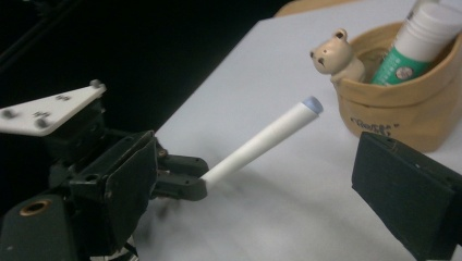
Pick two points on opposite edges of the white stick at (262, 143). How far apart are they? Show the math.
Real span ≈ 1.1 cm
Edge pixels: (256, 135), (267, 150)
Span in the image = √((267 - 256)² + (150 - 135)²) = 19 px
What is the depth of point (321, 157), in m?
0.23
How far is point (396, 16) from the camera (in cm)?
30.1
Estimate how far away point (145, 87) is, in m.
1.03
